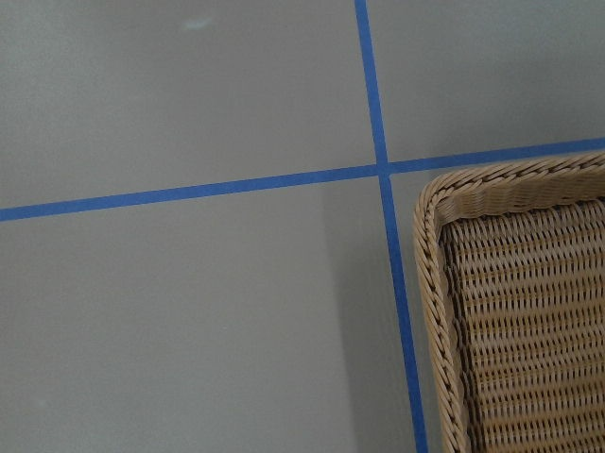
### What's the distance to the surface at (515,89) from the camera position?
The surface at (515,89) sits about 0.383 m away.

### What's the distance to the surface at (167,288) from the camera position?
The surface at (167,288) sits about 0.362 m away.

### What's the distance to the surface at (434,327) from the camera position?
The surface at (434,327) sits about 0.298 m away.

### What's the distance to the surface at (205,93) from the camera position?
The surface at (205,93) sits about 0.370 m away.

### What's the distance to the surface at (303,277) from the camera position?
The surface at (303,277) sits about 0.367 m away.

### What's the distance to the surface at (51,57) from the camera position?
The surface at (51,57) sits about 0.365 m away.

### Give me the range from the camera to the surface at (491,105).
Estimated at 0.381 m.

